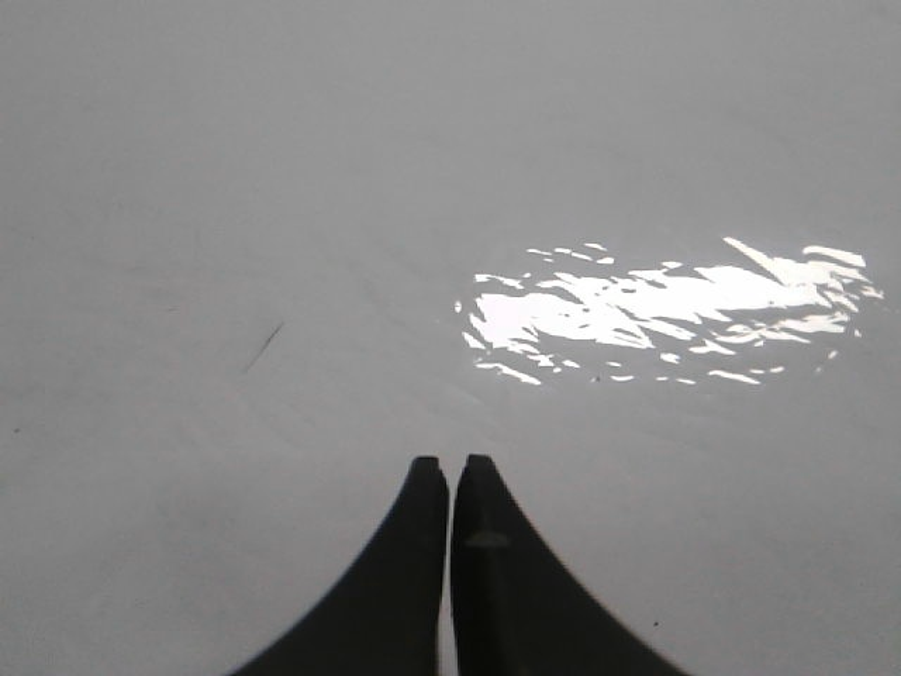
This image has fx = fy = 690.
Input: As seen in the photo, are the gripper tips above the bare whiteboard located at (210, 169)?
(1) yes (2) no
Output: 2
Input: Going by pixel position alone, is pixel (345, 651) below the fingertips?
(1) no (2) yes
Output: 2
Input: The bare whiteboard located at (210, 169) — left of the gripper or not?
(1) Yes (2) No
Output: 1
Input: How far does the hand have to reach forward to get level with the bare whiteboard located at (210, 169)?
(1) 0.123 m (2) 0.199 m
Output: 1
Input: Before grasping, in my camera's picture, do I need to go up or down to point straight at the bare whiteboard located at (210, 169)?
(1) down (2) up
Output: 2
